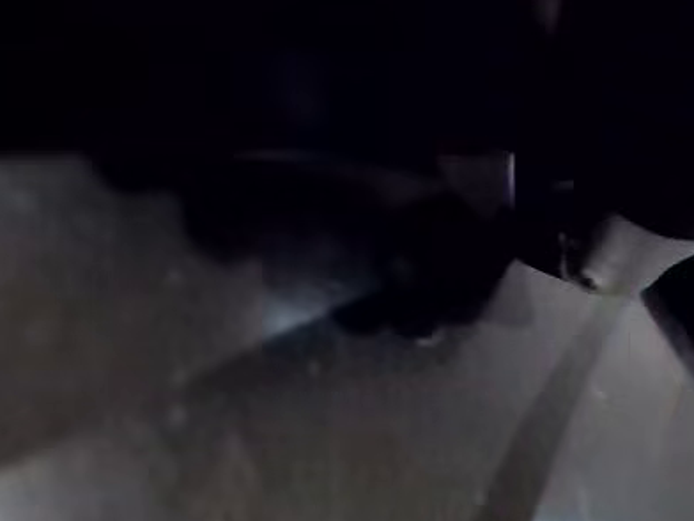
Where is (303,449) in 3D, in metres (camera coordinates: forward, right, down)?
(0.060, -0.005, 0.021)

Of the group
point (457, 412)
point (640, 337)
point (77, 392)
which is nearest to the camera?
point (77, 392)

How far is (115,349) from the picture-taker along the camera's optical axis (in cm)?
5.6

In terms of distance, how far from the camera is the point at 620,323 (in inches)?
4.30

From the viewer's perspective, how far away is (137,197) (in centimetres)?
6.5

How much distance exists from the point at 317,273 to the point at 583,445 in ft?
0.169

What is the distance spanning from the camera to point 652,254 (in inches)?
3.19

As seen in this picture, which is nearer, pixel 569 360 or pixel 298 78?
pixel 298 78

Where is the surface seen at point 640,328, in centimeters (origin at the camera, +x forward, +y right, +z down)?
(11.3, 6.2, 1.5)

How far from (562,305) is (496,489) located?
0.041 m

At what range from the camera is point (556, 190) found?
0.082 m

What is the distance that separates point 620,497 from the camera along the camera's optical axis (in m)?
0.084

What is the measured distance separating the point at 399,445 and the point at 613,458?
0.045 m

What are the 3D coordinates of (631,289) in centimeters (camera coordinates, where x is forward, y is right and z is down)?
(9.3, 4.9, 0.5)

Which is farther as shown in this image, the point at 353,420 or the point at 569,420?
the point at 569,420

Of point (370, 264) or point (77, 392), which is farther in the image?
point (370, 264)

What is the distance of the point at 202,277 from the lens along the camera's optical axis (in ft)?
0.212

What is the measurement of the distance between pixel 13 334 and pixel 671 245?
0.082 m

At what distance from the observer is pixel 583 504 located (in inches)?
3.08

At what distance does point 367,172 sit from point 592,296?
55 millimetres

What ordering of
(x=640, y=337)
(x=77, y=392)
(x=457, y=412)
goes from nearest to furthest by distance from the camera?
(x=77, y=392)
(x=457, y=412)
(x=640, y=337)

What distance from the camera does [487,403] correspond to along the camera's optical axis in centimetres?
7.8
